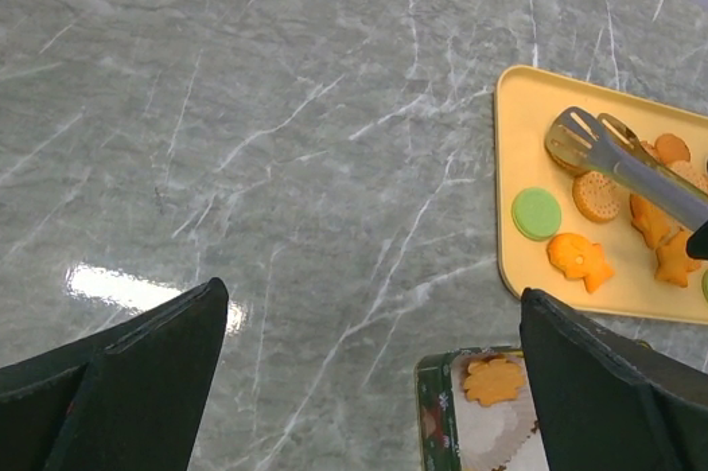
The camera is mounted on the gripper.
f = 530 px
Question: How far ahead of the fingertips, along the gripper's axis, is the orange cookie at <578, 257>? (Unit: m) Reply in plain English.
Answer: The gripper's remaining advance to be level with the orange cookie at <578, 257> is 0.183 metres.

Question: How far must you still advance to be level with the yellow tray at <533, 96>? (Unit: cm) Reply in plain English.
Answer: Along where the gripper points, the separation between its tips and the yellow tray at <533, 96> is 33.2 centimetres.

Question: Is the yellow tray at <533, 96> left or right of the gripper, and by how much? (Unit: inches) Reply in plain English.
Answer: Measured sideways from the fingers, the position of the yellow tray at <533, 96> is 5.2 inches to the right.

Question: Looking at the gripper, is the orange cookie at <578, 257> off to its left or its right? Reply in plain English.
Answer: In this image, the orange cookie at <578, 257> sits on the gripper's right.

